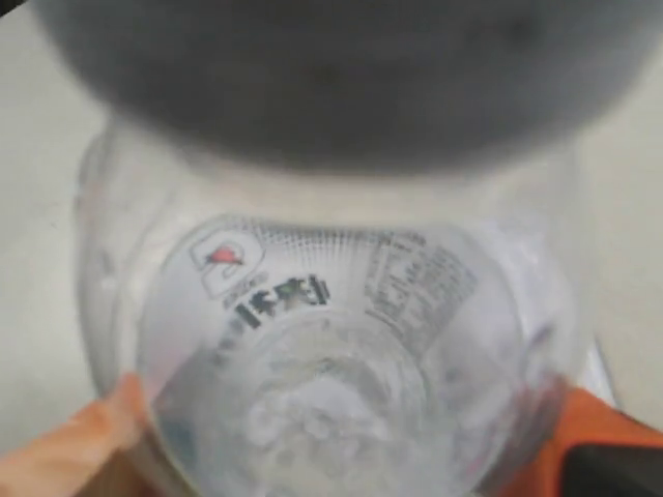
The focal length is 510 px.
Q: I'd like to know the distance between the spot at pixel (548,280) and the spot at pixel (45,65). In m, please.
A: 0.65 m
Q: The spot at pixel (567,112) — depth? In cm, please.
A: 49 cm
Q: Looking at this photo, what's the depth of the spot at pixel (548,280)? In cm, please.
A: 39 cm
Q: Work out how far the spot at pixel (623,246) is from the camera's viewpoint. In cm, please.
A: 40 cm
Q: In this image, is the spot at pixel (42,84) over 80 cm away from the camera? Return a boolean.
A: false
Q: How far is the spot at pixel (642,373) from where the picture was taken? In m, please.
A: 0.35 m
